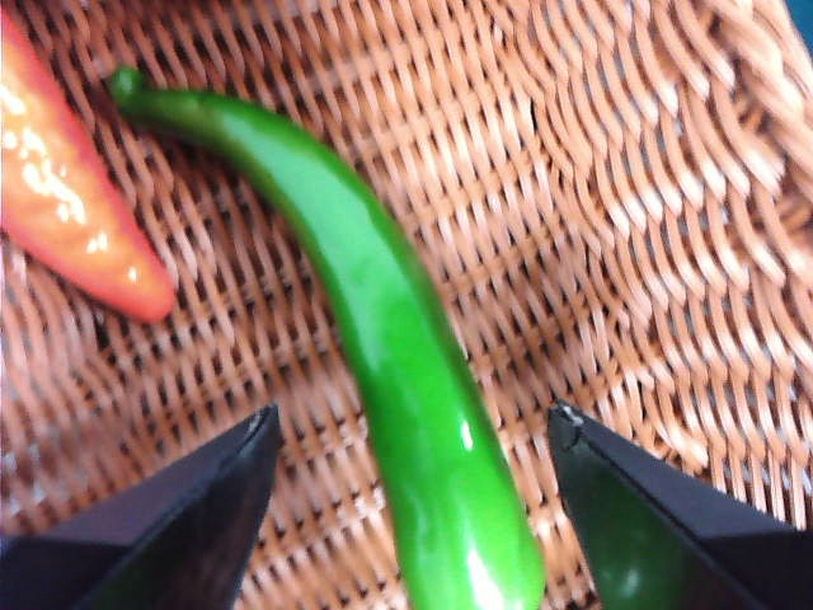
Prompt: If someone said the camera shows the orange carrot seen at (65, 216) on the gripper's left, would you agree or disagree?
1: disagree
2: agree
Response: 2

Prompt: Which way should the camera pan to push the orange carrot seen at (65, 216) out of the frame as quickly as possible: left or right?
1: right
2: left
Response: 1

